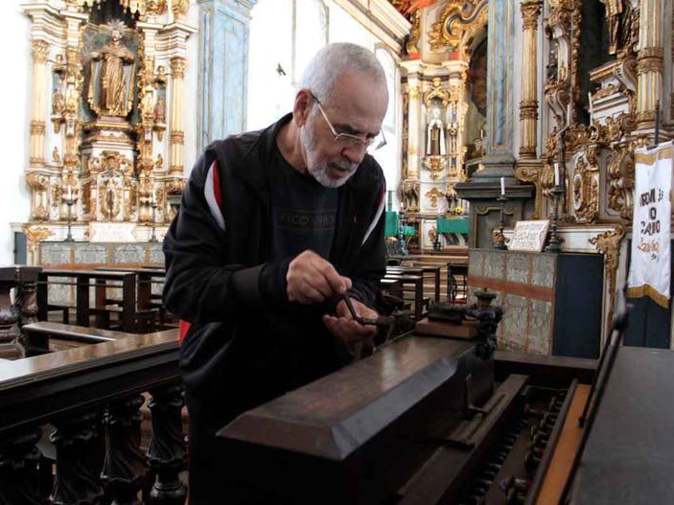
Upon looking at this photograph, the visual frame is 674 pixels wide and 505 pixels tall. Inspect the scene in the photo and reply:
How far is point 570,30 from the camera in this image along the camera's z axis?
7.35 metres

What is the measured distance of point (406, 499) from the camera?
0.95 m

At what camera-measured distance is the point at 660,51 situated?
5.11 m

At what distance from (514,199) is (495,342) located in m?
7.43

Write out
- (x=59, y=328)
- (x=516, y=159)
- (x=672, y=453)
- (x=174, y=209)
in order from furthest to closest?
1. (x=174, y=209)
2. (x=516, y=159)
3. (x=59, y=328)
4. (x=672, y=453)

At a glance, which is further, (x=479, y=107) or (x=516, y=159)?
(x=479, y=107)

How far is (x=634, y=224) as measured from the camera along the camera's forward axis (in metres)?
4.82

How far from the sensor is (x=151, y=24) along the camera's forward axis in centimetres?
1028

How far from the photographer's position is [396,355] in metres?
1.17

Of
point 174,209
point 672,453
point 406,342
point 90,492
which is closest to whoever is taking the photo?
point 672,453

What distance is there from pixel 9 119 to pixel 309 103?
921 centimetres

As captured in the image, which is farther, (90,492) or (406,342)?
(90,492)

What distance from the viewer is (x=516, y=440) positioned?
142 cm

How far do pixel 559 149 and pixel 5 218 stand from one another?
8.00 m

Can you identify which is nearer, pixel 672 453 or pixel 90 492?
pixel 672 453

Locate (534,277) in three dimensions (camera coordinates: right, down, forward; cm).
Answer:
(209, 26, 623)

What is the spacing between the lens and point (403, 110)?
18.0 m

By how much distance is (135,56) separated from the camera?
10493mm

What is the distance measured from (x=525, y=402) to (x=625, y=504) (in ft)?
3.31

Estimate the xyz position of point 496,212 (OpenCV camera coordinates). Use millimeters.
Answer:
(2355, -595, 8736)

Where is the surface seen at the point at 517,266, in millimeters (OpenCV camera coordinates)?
(2016, 161, 6604)

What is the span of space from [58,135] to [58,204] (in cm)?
114

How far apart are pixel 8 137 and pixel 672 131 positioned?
889cm
